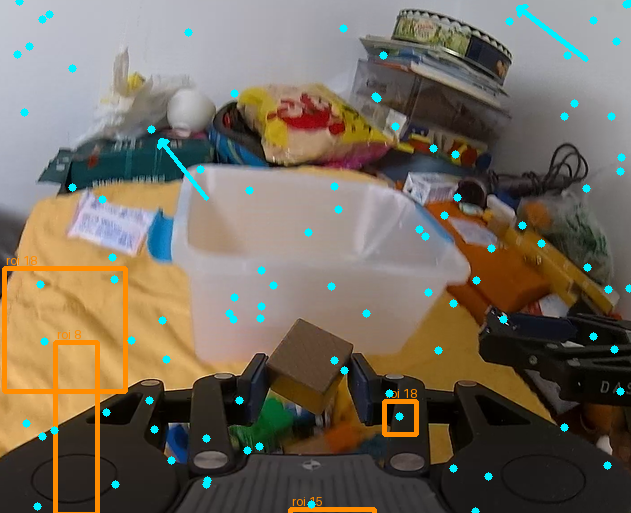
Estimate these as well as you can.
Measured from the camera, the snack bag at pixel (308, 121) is 533 mm away.
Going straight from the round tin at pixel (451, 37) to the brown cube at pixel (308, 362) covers 618 mm.
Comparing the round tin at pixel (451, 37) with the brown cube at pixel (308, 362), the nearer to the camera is the brown cube.
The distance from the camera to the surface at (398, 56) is 564 mm.
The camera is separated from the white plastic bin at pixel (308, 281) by 259 mm.
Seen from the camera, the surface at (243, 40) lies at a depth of 603 mm.
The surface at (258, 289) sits 255 mm from the camera.
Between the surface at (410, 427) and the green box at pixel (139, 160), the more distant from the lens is the green box at pixel (139, 160).
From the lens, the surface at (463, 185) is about 625 mm away.
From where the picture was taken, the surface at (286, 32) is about 626 mm away.
